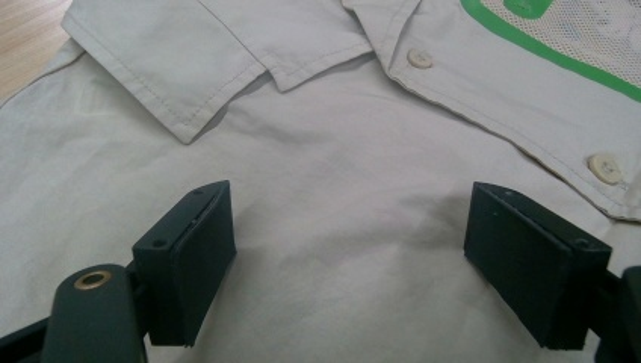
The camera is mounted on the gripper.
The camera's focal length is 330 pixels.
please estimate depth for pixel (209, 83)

12.5 cm

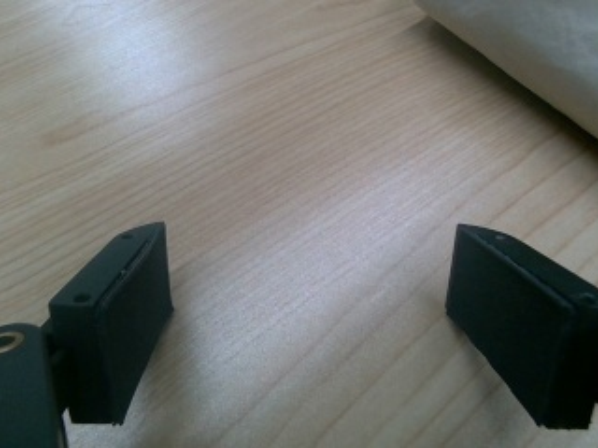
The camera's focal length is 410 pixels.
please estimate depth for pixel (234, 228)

11.3 cm

